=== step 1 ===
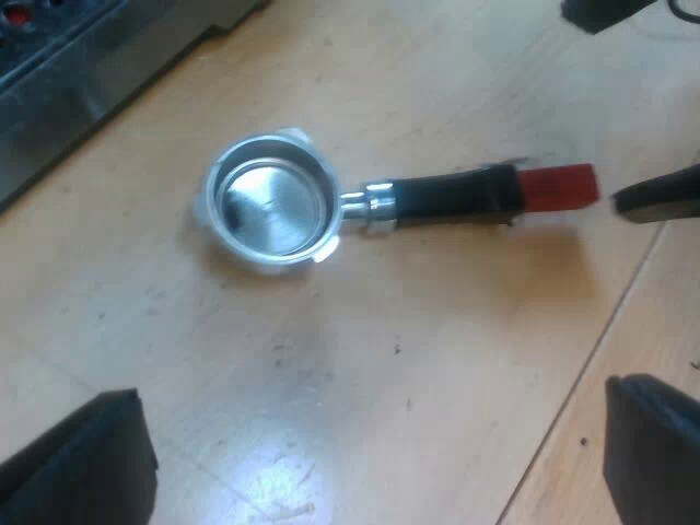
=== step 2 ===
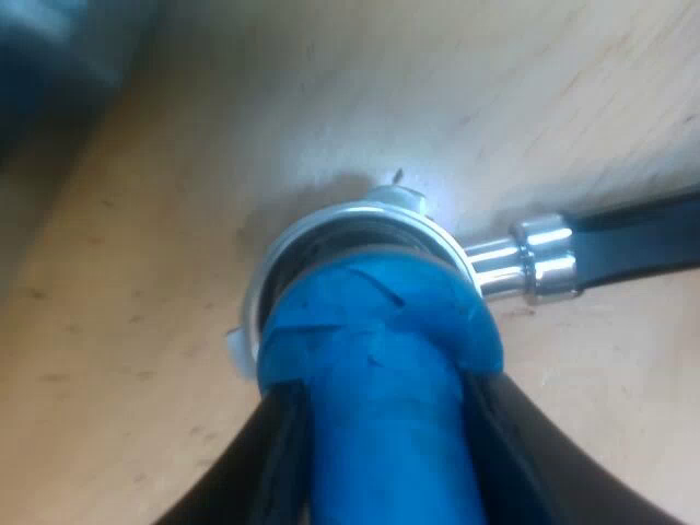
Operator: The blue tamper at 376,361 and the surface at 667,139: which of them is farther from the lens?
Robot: It would be the surface at 667,139.
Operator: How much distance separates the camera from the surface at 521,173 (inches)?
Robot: 7.7 inches.
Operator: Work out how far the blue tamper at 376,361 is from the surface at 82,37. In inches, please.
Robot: My estimate is 4.9 inches.
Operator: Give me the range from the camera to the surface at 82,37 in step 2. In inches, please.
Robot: The depth is 6.8 inches.
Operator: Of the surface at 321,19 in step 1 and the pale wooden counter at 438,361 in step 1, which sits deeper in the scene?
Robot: The surface at 321,19 in step 1 is farther.
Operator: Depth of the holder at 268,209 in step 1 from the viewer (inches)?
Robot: Estimated at 12.2 inches.
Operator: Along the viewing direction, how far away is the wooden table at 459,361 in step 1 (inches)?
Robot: It's 12.6 inches away.
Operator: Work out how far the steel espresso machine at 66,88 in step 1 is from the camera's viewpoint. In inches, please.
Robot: 10.5 inches, roughly.
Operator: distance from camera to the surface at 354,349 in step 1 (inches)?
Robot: The surface at 354,349 in step 1 sits about 12.1 inches away.
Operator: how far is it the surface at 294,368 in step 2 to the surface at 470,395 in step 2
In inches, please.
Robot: 1.2 inches or so.
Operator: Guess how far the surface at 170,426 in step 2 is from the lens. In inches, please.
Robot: About 7.9 inches.
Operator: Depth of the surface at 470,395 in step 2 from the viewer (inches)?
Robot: The surface at 470,395 in step 2 sits about 4.2 inches away.
